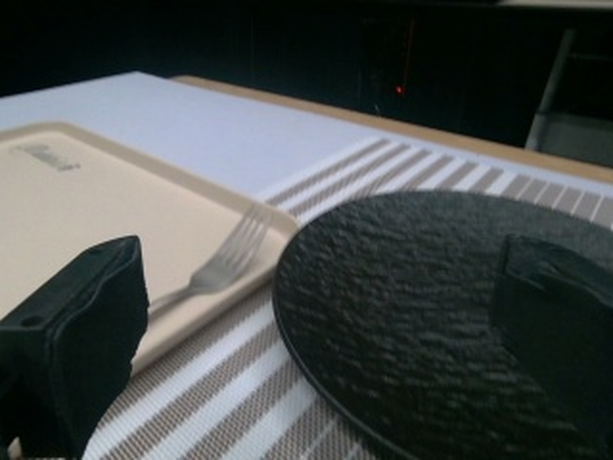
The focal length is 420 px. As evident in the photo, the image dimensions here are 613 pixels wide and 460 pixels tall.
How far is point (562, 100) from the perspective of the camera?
1.498 meters

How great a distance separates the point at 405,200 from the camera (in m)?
0.287

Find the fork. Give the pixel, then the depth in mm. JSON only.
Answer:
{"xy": [225, 261], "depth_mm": 253}

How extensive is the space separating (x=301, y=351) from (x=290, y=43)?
1.394 m

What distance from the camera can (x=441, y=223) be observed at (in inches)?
10.75

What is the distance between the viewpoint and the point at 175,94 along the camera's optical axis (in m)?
0.589

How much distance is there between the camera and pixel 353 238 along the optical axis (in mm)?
253

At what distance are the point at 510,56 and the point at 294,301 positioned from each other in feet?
5.483

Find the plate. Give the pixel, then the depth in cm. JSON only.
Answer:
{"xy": [439, 307], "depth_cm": 21.5}

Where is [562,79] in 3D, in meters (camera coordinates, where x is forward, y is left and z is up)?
(1.432, -0.850, 0.501)

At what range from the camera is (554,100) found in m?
1.471

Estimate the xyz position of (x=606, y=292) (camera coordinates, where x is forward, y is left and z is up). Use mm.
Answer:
(68, -47, -10)

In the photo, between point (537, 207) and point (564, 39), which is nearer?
point (537, 207)

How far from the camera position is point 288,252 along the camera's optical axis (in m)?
0.227

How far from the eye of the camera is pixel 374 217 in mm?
272

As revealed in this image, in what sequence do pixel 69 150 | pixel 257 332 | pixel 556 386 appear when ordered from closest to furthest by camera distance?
pixel 556 386, pixel 257 332, pixel 69 150

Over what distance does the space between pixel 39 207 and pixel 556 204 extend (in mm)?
395

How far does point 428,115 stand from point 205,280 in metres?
1.770

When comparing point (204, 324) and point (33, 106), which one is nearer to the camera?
point (204, 324)
